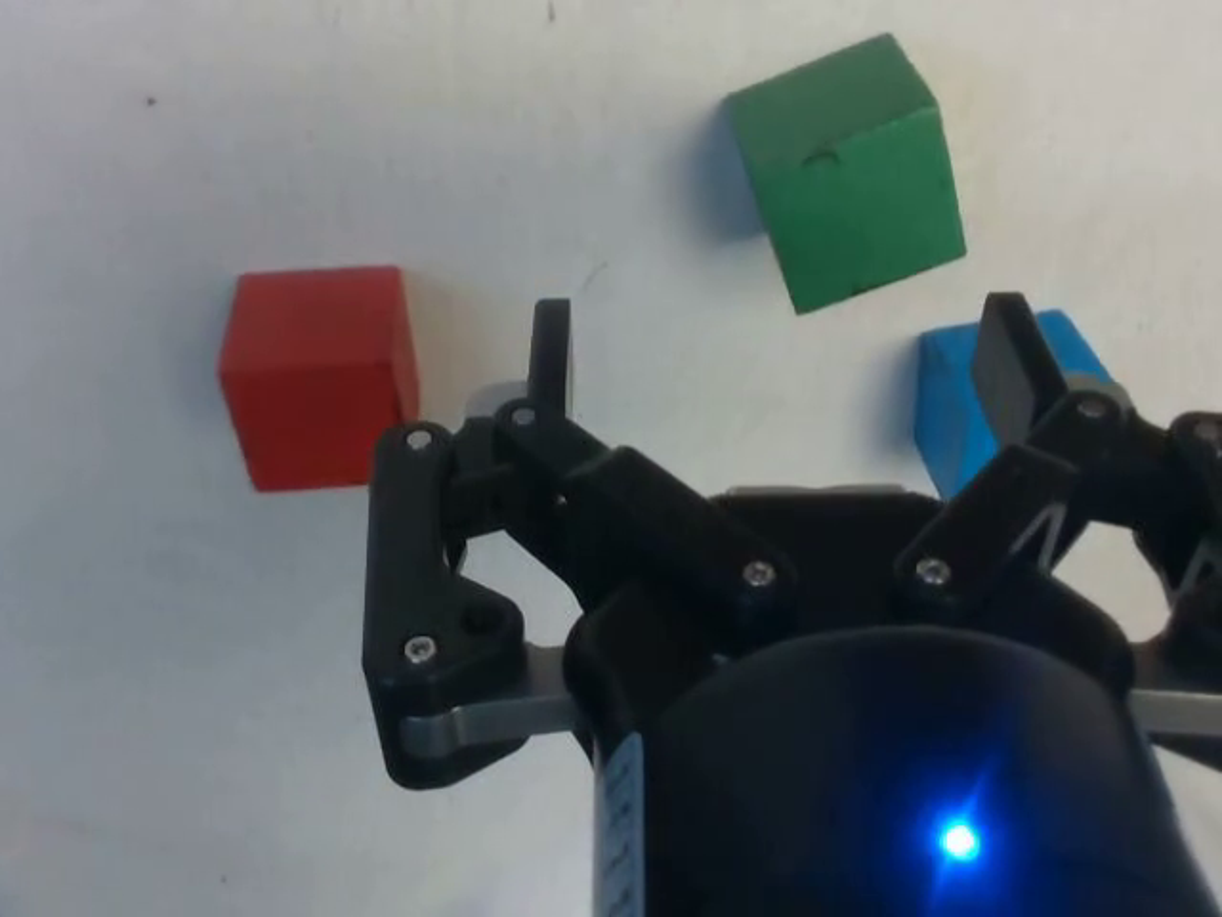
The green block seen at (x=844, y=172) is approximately 51mm in width.
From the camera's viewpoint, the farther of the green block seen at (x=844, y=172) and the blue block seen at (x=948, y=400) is the blue block.
